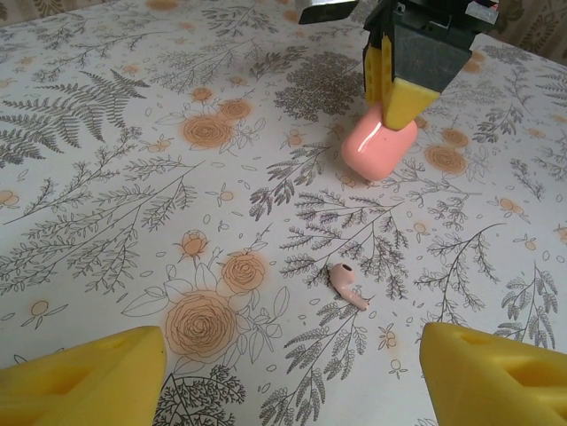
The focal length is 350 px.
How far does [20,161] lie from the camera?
254mm

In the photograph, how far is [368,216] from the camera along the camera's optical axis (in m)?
0.26

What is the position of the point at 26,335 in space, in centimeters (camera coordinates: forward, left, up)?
(18.0, 13.8, -6.4)

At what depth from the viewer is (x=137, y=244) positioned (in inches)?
8.77

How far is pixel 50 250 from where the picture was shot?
0.695ft

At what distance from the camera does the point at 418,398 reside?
18.6 cm

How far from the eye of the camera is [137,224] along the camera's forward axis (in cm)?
23.3

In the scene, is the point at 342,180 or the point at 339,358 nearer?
the point at 339,358

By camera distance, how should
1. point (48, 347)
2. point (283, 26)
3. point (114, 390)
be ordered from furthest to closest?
point (283, 26) → point (48, 347) → point (114, 390)

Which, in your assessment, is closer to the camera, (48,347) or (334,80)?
(48,347)

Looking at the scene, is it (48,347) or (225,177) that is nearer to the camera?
(48,347)

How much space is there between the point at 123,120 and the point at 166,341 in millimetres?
201

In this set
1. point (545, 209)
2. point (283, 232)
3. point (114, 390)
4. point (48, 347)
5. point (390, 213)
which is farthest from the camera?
point (545, 209)

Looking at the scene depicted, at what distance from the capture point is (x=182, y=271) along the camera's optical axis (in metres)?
0.22

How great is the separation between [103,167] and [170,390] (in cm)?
17.2

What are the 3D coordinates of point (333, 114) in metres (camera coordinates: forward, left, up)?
(0.344, -0.047, 0.099)

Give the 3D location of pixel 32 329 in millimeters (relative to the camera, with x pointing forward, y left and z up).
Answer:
(182, 136, -62)

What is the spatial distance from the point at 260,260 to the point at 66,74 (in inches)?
10.74

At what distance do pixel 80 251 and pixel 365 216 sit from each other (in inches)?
7.75

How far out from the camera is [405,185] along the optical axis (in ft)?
0.96

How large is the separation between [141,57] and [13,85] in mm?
119

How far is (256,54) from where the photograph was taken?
0.40 m

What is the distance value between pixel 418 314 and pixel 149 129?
0.835 feet
